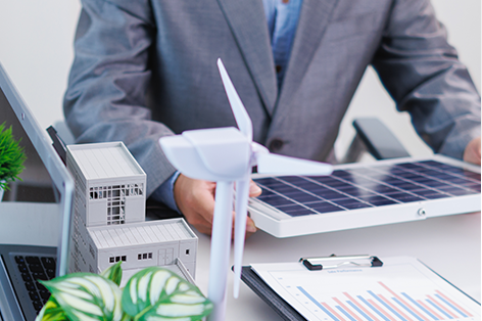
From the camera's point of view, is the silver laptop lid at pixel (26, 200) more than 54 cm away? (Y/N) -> Y
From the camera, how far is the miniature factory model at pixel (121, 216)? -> 74.1 cm
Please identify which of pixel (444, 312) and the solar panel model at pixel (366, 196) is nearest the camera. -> pixel (444, 312)
